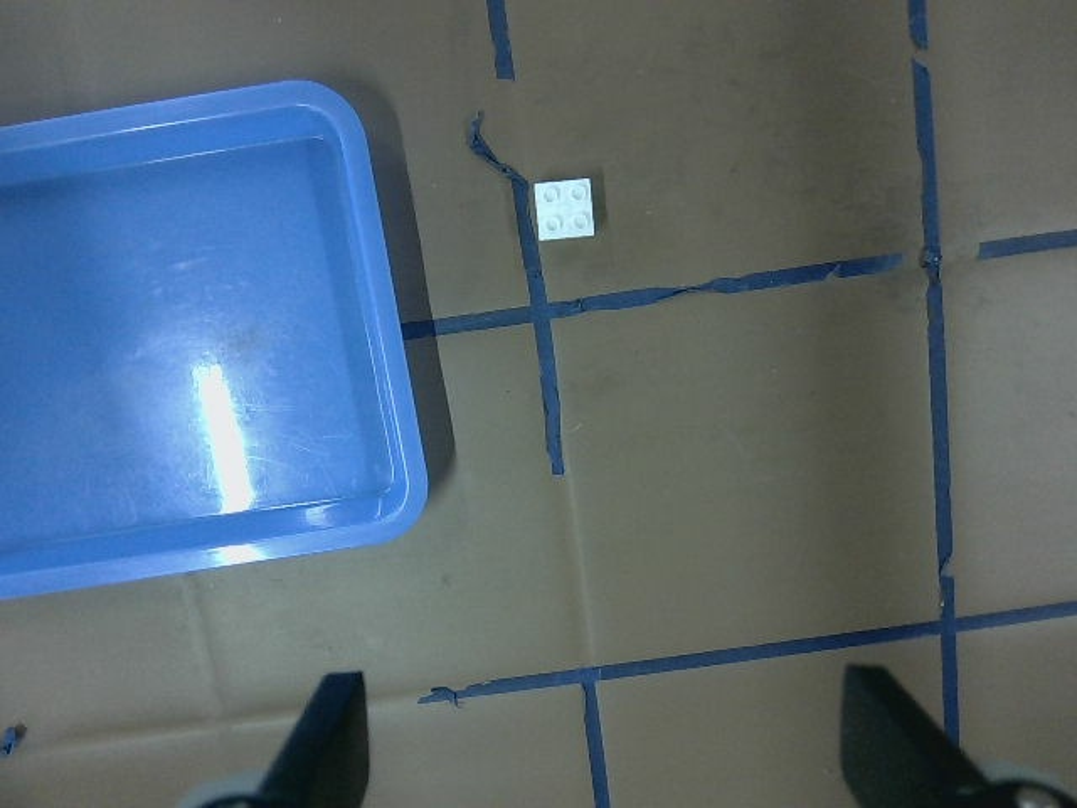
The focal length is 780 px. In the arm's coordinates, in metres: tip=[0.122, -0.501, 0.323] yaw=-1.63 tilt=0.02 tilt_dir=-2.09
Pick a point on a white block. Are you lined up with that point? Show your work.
White block: pixel (562, 202)
Spot straight below the gripper: (558, 441)
Gap right in the image ≈ 0.004 m
Gap up in the image ≈ 0.140 m
Image right, in the arm's axes = (cos(yaw), sin(yaw)) = (cos(-1.63), sin(-1.63)) = (-0.059, -0.998)
Image up, in the arm's axes = (-sin(yaw), cos(yaw)) = (0.998, -0.059)
Move = gap right * image right + gap up * image up = 0.004 * (-0.059, -0.998) + 0.140 * (0.998, -0.059) = (0.139, -0.012) m
Goal = tip + move = (0.122, -0.501) + (0.139, -0.012) = (0.261, -0.513) m
Length of the move = sqrt(0.139^2 + (-0.012)^2) = 0.140 m
Lined up (within 0.02 m)? 0.140 >= 0.02, so no
